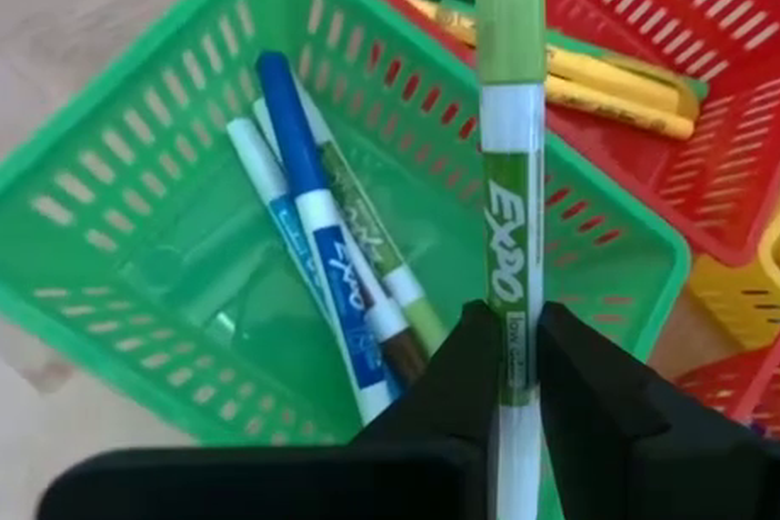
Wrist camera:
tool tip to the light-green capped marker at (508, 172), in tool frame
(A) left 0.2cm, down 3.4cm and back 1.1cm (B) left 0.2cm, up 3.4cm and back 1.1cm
(B)
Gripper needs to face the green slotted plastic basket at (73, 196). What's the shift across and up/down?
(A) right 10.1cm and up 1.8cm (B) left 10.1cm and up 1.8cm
(B)
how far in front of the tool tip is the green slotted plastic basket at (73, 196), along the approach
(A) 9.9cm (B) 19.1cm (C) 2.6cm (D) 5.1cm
(C)
